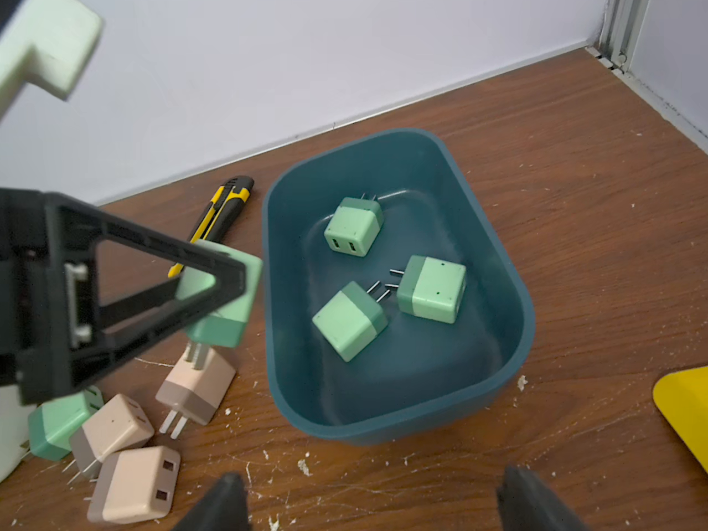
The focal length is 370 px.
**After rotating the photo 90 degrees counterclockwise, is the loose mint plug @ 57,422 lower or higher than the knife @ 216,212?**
lower

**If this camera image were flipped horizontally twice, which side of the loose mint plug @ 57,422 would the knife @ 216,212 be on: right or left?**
right

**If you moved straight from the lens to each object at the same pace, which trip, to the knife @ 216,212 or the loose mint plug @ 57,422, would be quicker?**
the loose mint plug

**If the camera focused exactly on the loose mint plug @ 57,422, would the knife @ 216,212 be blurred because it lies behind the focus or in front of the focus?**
behind the focus

